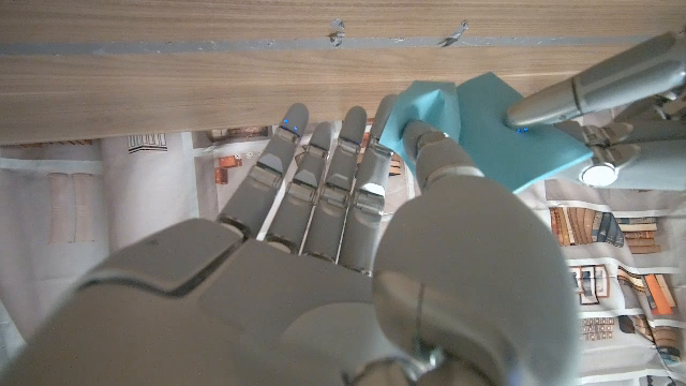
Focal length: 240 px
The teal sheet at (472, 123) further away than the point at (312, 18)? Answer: no
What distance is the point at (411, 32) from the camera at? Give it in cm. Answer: 30.6 centimetres
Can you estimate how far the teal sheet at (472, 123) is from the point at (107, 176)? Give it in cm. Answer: 64.1 centimetres
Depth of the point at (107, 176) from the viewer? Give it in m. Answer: 0.472 metres
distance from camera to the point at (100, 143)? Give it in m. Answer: 0.484 metres
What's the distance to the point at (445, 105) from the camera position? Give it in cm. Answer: 12.9 centimetres
